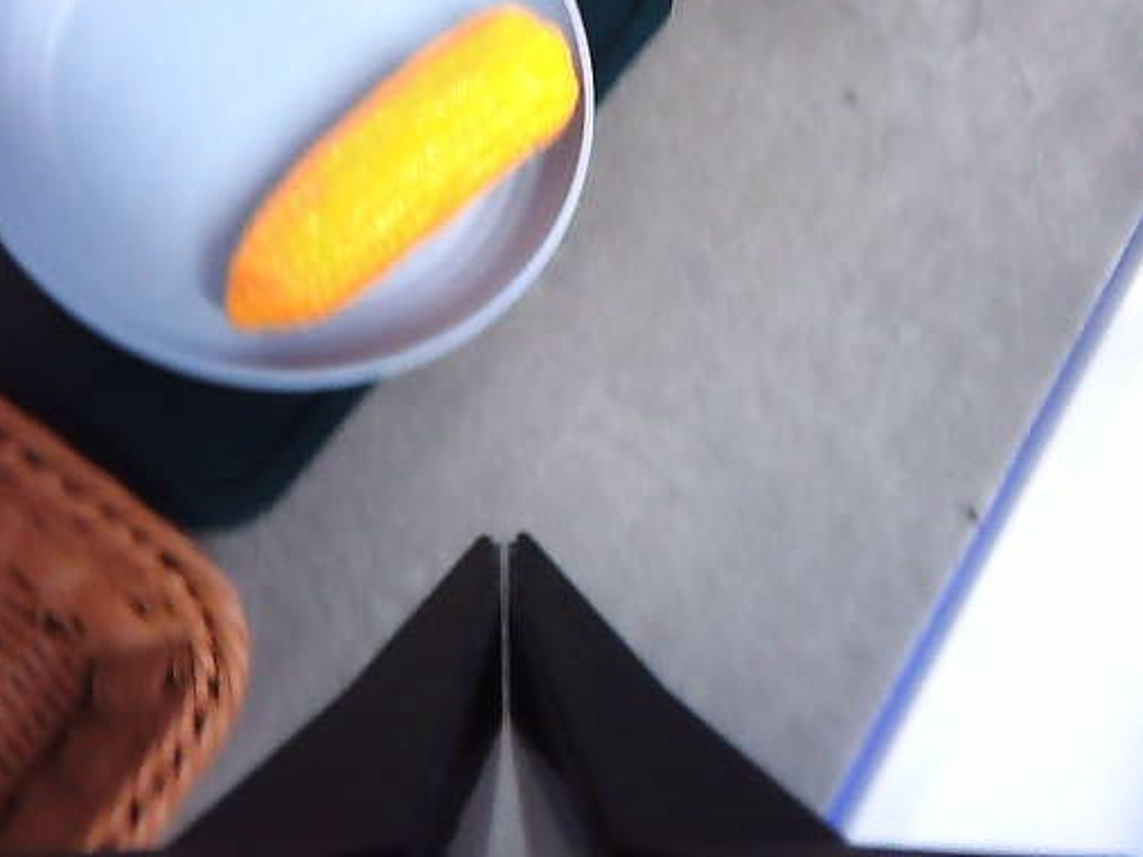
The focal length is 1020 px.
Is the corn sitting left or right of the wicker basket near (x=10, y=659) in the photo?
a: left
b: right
b: right
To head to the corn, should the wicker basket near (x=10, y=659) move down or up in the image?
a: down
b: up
b: up
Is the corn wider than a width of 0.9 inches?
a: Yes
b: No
a: Yes
